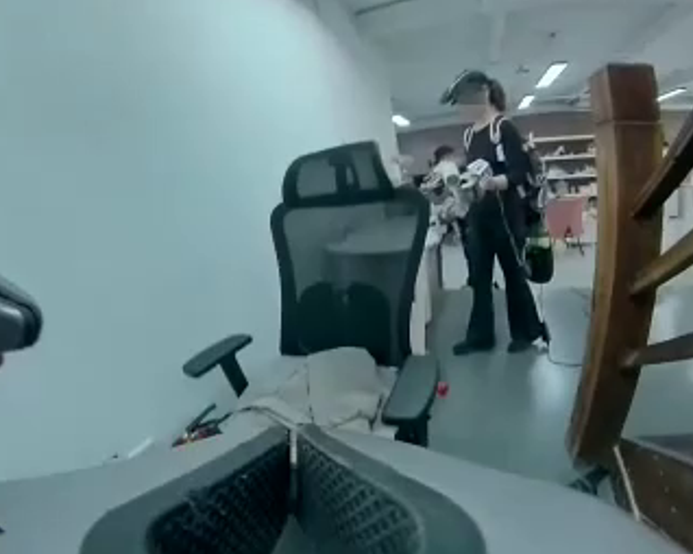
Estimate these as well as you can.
### Could you tell me how far apart the spot at x=181, y=363 and the spot at x=29, y=70 really are (m)? Round it.
0.9

### Could you tell me how far apart the spot at x=539, y=262 and the spot at x=487, y=46 really are (m)? Round it.
3.3

### Could you tell me how far apart the spot at x=81, y=260 and the spot at x=264, y=86 really are (m)? Round it.
1.2

### Checking: how far is the spot at x=264, y=86 from my camera right now (m)? Round it.
1.4

### Which is at a greater distance from the camera, the spot at x=81, y=260 or the spot at x=487, y=46?
spot at x=487, y=46

### How much more remote from the camera is the spot at x=524, y=97 than the spot at x=181, y=363 (m)? Round it.
3.7

